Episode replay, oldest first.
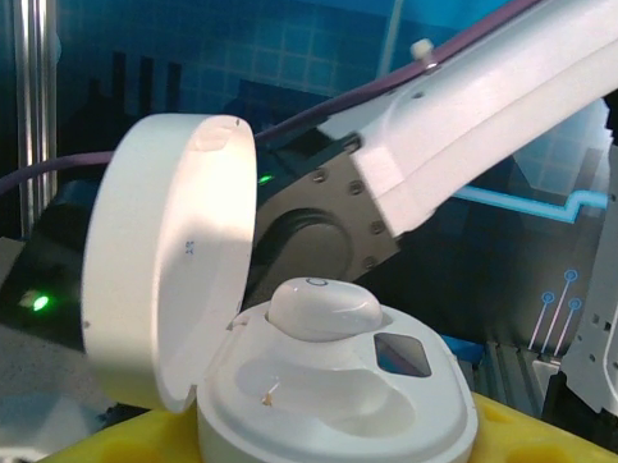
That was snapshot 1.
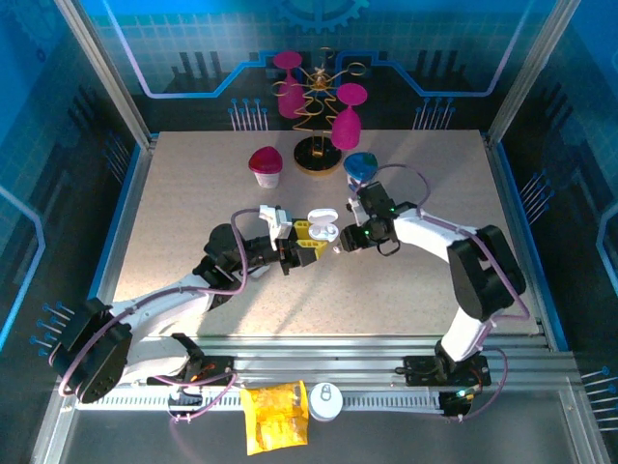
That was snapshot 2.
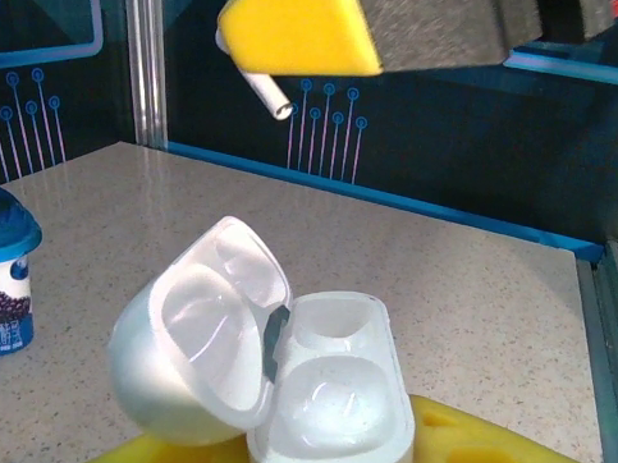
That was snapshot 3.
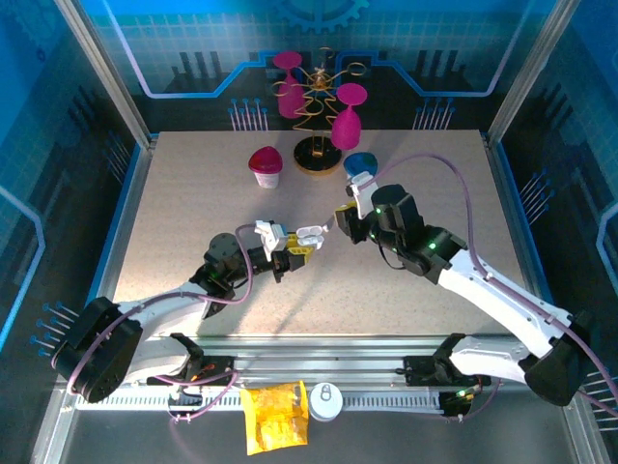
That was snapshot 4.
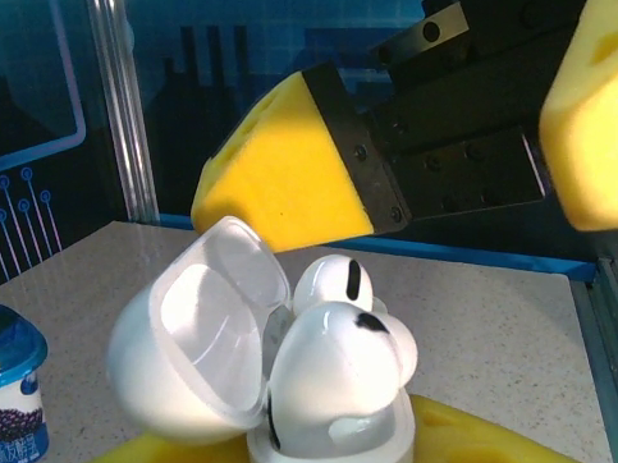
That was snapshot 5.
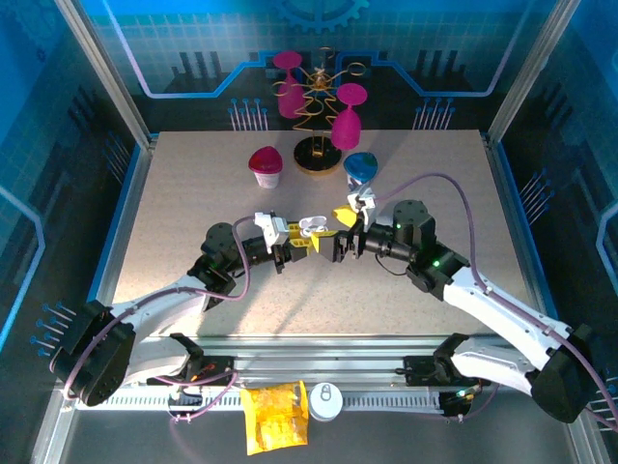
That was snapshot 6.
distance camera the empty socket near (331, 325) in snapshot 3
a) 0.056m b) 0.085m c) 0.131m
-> b) 0.085m
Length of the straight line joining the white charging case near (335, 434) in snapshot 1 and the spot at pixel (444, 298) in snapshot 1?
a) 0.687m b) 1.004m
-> a) 0.687m
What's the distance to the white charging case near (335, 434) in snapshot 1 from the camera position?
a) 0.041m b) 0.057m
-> b) 0.057m
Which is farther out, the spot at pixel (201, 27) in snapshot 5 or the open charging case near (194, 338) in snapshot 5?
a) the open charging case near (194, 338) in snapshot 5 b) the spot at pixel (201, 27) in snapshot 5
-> b) the spot at pixel (201, 27) in snapshot 5
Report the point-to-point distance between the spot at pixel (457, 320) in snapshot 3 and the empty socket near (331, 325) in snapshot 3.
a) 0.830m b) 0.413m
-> b) 0.413m
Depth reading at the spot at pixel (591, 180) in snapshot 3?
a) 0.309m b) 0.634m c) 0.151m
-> b) 0.634m
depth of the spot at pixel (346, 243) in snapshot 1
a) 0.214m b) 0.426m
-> a) 0.214m
